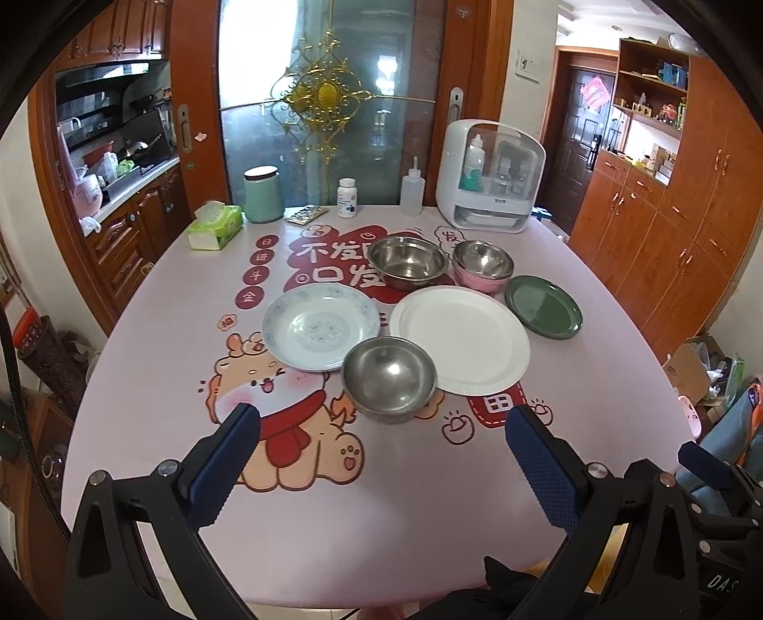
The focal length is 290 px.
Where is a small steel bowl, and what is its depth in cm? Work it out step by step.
Pixel: (409, 263)
Opposite edges: (370, 263), (447, 263)
Span in pixels = 447 − 370 = 77 px
Real span ≈ 14.4 cm
Distance = focal length × real span ÷ span in pixels = 290 × 14.4 ÷ 77 = 54.2 cm
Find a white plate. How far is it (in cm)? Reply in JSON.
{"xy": [478, 345], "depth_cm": 44.6}
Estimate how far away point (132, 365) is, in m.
0.365
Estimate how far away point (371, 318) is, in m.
0.449
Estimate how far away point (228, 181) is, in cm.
71.6
